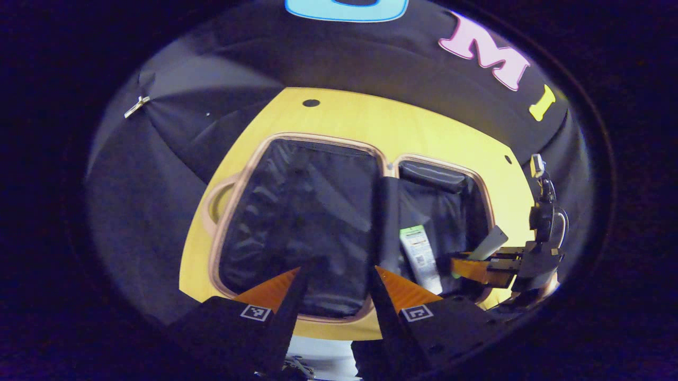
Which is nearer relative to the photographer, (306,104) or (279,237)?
(279,237)

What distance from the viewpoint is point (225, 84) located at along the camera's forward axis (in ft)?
1.164

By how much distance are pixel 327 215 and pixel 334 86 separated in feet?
1.637

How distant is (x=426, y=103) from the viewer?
1.477 ft

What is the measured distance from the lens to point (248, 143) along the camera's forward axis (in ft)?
1.186

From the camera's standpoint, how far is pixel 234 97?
0.419m

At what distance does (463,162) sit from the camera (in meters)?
0.407

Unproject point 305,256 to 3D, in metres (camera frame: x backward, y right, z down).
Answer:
(-0.218, -0.045, 0.099)

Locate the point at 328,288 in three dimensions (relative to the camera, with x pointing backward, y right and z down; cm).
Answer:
(-19.1, -1.3, 14.0)

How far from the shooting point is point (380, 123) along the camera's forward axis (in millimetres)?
438

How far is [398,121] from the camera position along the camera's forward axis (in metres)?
0.450

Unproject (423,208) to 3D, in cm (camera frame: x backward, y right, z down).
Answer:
(-29.5, 16.4, 3.1)

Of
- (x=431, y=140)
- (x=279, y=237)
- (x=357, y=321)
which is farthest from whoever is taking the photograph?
(x=431, y=140)

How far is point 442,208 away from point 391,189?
14.9 cm

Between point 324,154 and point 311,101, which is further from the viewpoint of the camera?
point 311,101

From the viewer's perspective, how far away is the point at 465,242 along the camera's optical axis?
266 mm

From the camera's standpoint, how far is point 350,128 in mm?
415

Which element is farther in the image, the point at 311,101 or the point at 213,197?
the point at 311,101

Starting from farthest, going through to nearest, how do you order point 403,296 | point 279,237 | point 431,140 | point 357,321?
point 431,140, point 279,237, point 357,321, point 403,296

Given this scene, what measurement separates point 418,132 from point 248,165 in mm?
461

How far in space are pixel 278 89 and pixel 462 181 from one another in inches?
26.28

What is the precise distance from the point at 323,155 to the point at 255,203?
0.484ft

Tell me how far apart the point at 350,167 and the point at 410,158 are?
0.368 feet
